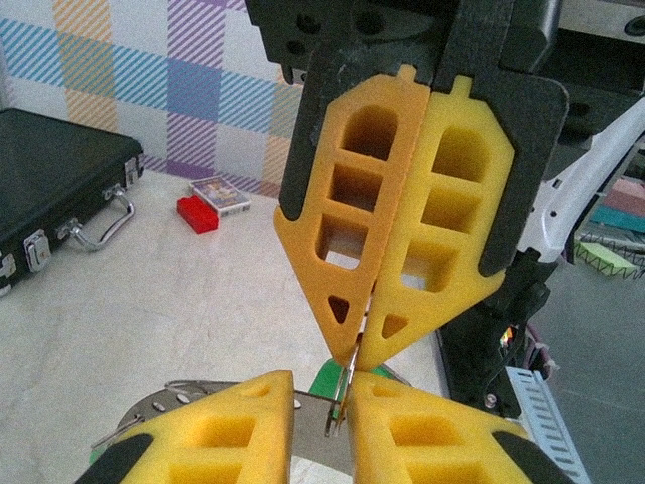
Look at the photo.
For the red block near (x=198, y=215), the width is 0.039m.
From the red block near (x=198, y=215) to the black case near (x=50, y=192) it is 0.171m.
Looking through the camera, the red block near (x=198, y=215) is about 0.539m away.
